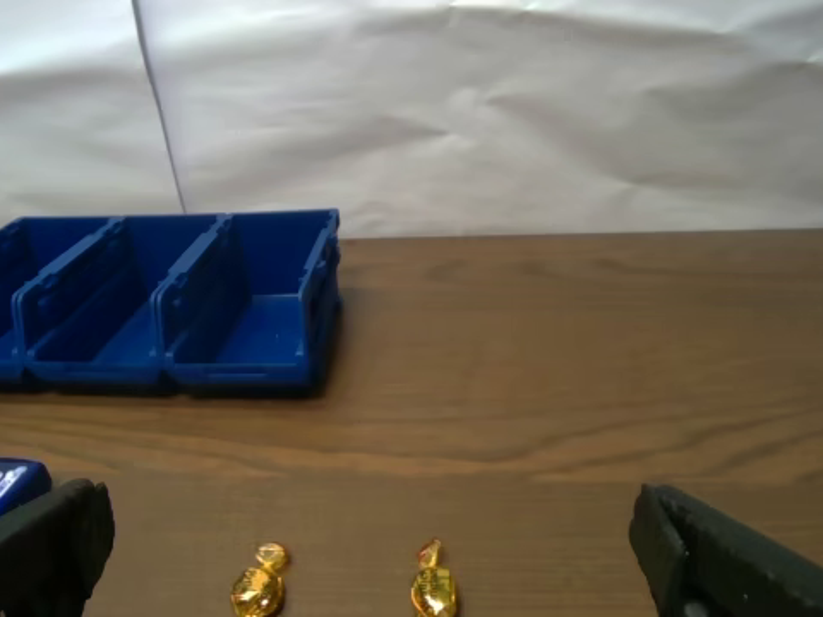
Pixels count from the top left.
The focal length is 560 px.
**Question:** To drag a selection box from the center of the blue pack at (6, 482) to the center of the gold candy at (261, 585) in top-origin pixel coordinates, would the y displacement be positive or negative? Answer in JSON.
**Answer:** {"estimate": "positive"}

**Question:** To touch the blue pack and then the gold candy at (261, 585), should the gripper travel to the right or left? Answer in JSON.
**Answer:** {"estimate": "right"}

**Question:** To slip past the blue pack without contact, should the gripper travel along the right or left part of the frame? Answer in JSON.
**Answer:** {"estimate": "right"}

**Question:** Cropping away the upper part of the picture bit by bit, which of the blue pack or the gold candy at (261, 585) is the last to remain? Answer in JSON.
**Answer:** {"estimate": "the gold candy"}

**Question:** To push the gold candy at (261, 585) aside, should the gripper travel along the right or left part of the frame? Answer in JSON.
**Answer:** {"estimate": "left"}

